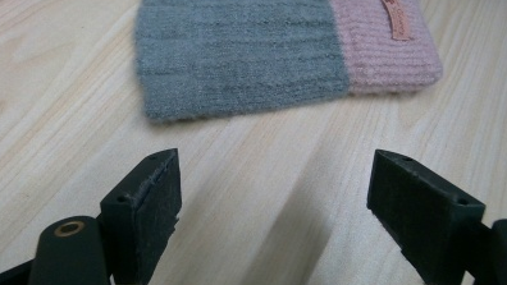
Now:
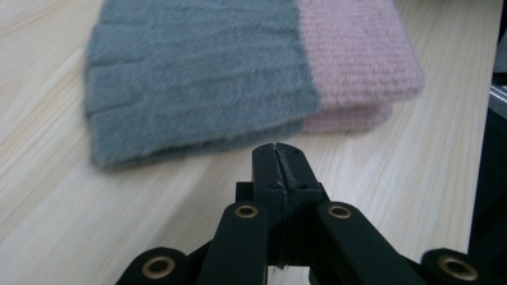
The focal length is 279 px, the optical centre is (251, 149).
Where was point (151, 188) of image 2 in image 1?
[198, 144]
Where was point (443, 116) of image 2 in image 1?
[494, 84]
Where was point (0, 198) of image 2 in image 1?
[58, 148]
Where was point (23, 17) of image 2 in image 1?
out of view
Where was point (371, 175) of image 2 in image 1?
[418, 139]
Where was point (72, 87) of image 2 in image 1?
[120, 49]
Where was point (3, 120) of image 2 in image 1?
[58, 78]
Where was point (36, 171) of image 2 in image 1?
[89, 125]
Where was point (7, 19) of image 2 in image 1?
out of view
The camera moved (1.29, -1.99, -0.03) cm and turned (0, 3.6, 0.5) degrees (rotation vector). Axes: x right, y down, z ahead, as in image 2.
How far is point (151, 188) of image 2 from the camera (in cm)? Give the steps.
In image 1: (198, 144)
Lens distortion: small
Corrected for the turn = (198, 144) rotated by (0, -3.6, -0.5) degrees = (180, 144)
Shift in y = 144 - 188 = -44 px
Pixels from centre = 144 - 149 = -5 px
Depth = (focal length * move down - pixels from centre * move ahead) / shift = (279 * (-1.99) - (-5) * (-0.03)) / (-44) = (-555.21 - 0.15) / (-44) = -555.36 / (-44) = 12.6 cm
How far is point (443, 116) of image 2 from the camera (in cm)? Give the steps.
In image 1: (494, 84)
Lens distortion: small
Corrected for the turn = (494, 84) rotated by (0, -3.6, -0.5) degrees = (464, 85)
Shift in y = 85 - 116 = -31 px
Pixels from centre = 85 - 149 = -64 px
Depth = (focal length * move down - pixels from centre * move ahead) / shift = (279 * (-1.99) - (-64) * (-0.03)) / (-31) = (-555.21 - 1.92) / (-31) = -557.13 / (-31) = 18.0 cm
